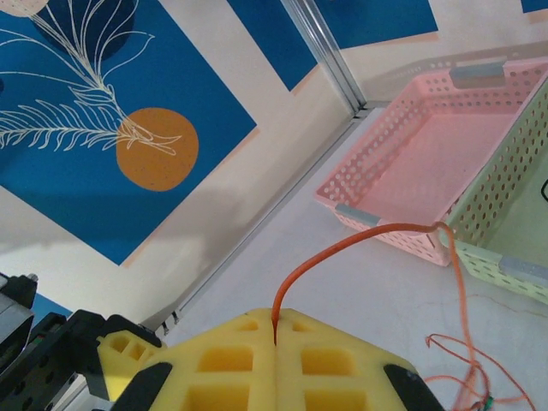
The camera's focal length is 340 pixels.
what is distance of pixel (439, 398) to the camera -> 32.1cm
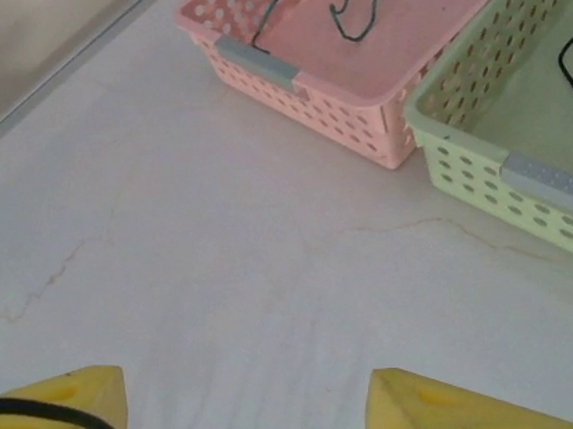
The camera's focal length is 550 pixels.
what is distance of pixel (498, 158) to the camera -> 27.9cm
